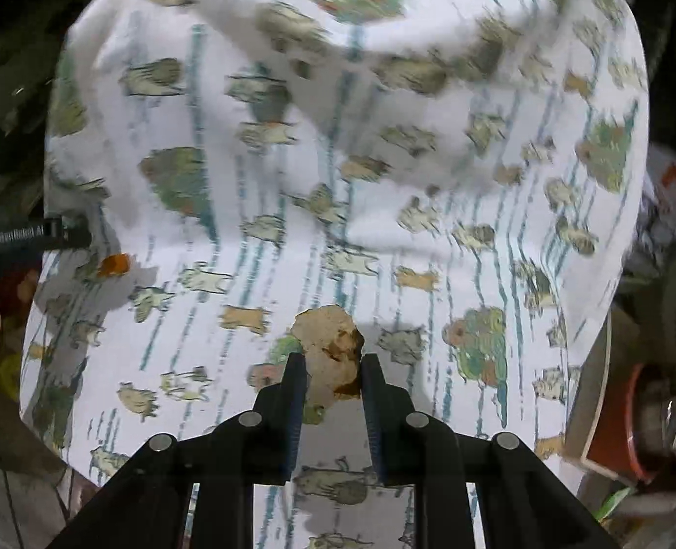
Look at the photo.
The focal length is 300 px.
Q: How far is it from pixel x=391, y=106 over to pixel x=297, y=411? Report lengths in centimetres. Reply in plain English.
A: Around 17.1 cm, point to point.
Q: Do you think pixel x=391, y=106 or pixel x=297, y=411 is closer to the camera? Reply in plain English.
A: Pixel x=297, y=411.
Q: Find the distance between pixel x=268, y=110 and the camera. Report lengths in centimetres. Reply in plain English.
A: 17.5 cm or so.
Q: Depth reading at pixel x=322, y=512? Report lengths in centimetres. Reply in plain English.
A: Depth: 16.2 cm.
